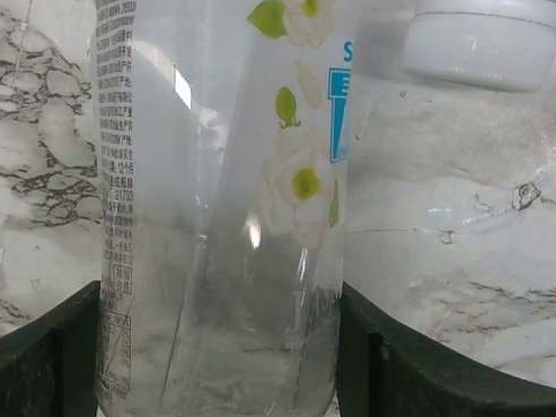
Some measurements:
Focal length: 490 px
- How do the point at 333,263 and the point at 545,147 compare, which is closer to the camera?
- The point at 333,263
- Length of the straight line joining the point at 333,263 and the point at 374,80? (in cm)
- 6.4 cm
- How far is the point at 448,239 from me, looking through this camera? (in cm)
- 15.6 cm
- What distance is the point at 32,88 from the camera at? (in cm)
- 16.3 cm
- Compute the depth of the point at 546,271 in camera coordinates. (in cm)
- 15.4 cm
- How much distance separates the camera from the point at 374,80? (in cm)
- 14.9 cm
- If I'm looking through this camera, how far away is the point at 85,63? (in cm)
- 15.9 cm
